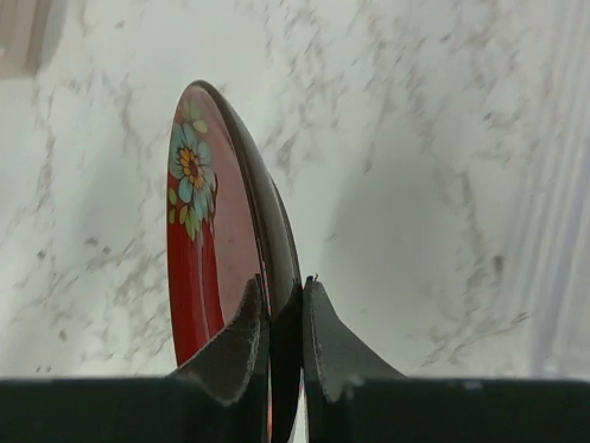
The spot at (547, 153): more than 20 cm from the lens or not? yes
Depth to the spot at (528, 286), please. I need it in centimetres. 32.1
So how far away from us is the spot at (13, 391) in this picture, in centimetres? 3.4
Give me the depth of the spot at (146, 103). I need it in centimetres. 45.3
